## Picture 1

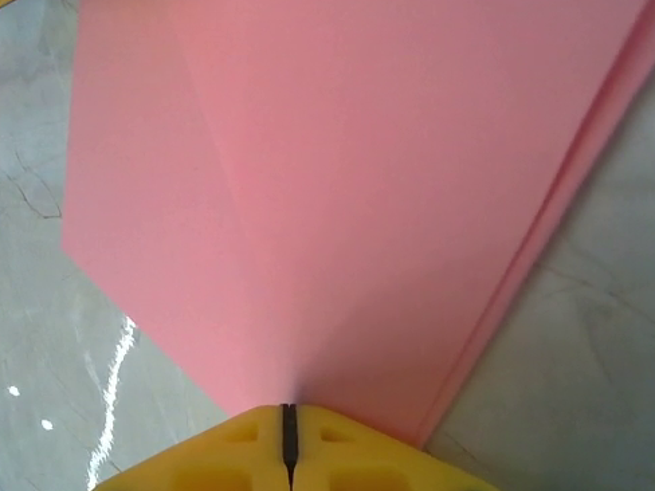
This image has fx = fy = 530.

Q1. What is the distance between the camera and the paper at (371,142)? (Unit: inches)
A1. About 3 inches

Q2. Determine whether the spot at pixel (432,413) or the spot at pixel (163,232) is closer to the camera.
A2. The spot at pixel (432,413)

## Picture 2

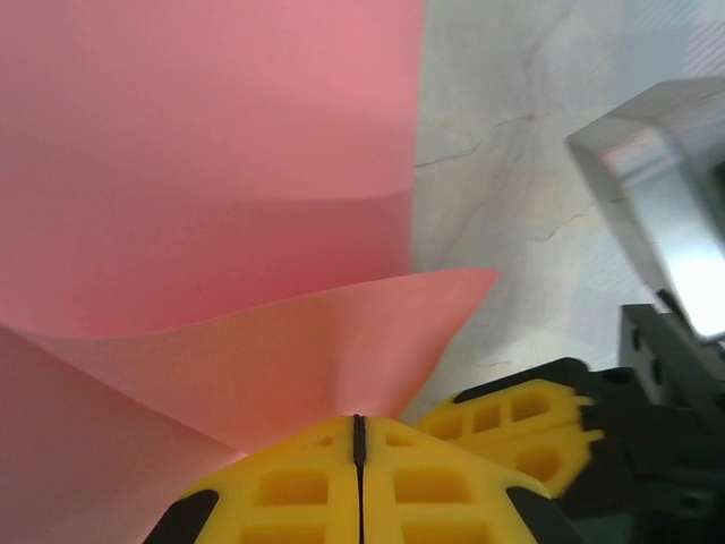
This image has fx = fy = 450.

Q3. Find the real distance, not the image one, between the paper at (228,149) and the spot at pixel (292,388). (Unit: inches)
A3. About 2 inches

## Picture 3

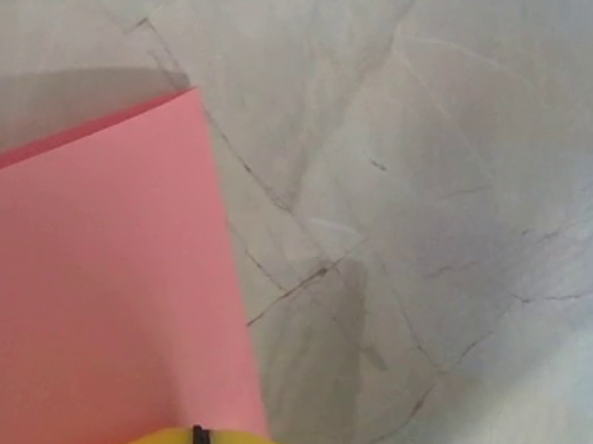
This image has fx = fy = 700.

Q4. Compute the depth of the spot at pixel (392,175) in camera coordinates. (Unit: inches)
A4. About 6 inches

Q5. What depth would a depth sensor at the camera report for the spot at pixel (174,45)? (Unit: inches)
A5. About 4 inches

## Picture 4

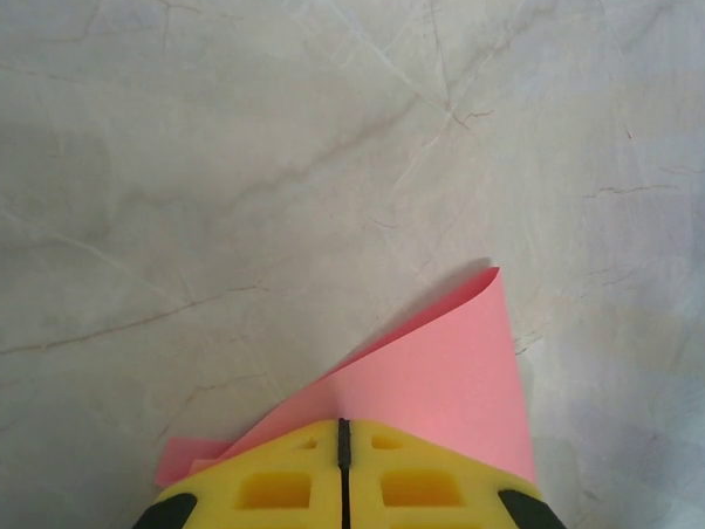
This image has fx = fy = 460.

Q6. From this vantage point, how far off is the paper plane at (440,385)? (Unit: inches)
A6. About 4 inches

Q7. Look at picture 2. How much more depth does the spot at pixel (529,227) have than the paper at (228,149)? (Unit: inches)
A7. About 4 inches

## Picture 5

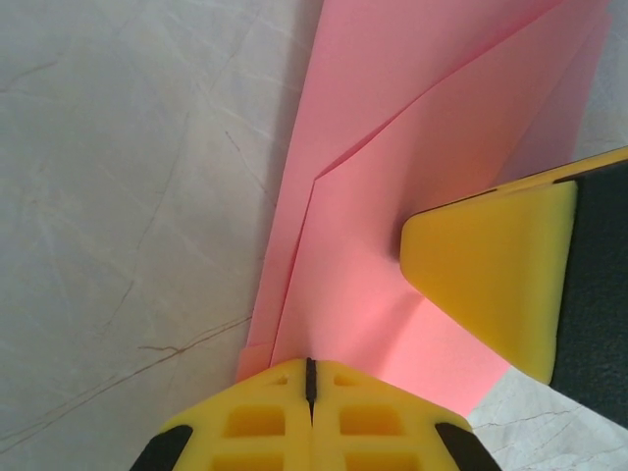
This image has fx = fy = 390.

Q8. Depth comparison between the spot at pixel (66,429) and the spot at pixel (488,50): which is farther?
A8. The spot at pixel (488,50)

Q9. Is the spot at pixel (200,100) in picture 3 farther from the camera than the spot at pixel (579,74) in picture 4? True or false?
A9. False

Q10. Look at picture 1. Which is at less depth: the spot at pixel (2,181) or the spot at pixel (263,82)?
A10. The spot at pixel (263,82)

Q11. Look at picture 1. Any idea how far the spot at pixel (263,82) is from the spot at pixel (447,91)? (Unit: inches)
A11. About 1 inch

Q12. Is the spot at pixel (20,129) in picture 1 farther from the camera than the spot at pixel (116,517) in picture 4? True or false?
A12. True

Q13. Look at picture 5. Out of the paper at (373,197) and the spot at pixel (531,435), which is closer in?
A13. The paper at (373,197)

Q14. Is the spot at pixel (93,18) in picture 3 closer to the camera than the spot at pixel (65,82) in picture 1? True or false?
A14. True

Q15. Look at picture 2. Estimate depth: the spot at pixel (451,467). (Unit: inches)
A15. About 3 inches

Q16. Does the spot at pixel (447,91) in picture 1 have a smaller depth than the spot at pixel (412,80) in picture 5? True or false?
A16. True

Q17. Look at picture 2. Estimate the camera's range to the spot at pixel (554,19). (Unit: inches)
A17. About 6 inches

